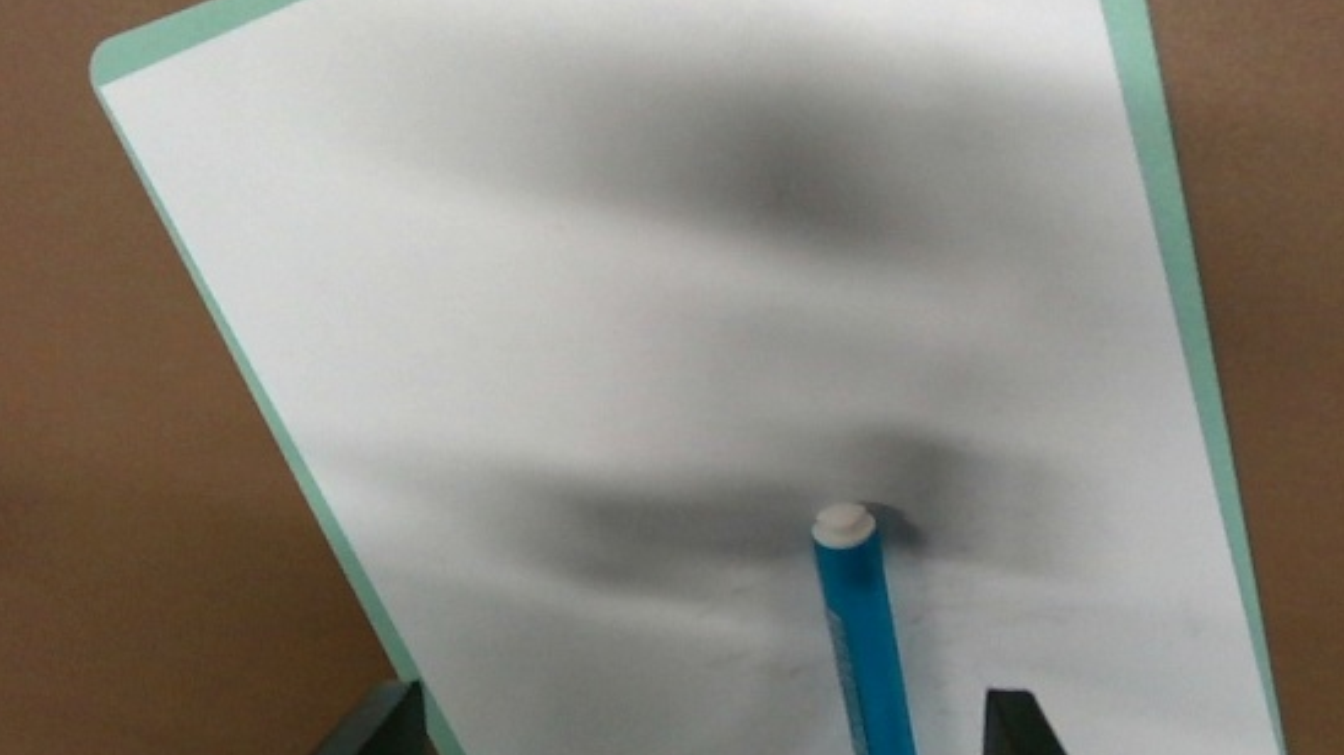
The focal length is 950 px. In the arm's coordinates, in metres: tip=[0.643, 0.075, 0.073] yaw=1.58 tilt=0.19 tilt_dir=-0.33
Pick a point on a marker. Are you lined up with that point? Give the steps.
Marker: at (849, 557)
Going straight down, the gripper lands at: (748, 518)
Error right in the picture ≈ 0.025 m
Error up in the picture ≈ -0.002 m
Picture right, in the arm's axes = (cos(yaw), sin(yaw)) = (cos(1.58), sin(1.58)) = (-0.009, 1.000)
Picture up, in the arm's axes = (-sin(yaw), cos(yaw)) = (-1.000, -0.009)
Move = error right × picture right + error up × picture up = 0.025 × (-0.009, 1.000) + (-0.002) × (-1.000, -0.009) = (0.002, 0.025) m
New position = tip + move = (0.643, 0.075) + (0.002, 0.025) = (0.645, 0.100) m
Length of the move = √(0.002² + 0.025²) = 0.025 m
Lined up (within 0.02 m)? 0.025 ≥ 0.02, so no
